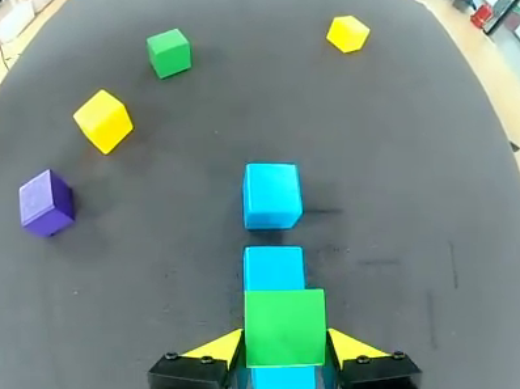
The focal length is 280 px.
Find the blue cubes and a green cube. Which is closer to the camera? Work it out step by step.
Blue cubes: pixel (271, 194), depth ≈ 15.0 cm
Green cube: pixel (284, 325), depth ≈ 9.5 cm
Compare the depths: 9.5 < 15.0
Answer: green cube
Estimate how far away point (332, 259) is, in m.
0.178
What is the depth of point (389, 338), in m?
0.171
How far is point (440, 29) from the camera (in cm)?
35.6
